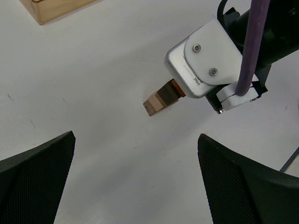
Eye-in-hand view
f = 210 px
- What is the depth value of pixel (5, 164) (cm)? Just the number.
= 8.7
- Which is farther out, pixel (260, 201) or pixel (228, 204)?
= pixel (228, 204)
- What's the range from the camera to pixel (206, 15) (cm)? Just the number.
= 55.5
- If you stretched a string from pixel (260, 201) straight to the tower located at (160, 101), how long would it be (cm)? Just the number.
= 30.0
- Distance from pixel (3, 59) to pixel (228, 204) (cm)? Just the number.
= 41.1
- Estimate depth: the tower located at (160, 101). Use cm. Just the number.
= 36.5
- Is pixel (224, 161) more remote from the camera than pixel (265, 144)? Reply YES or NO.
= NO.
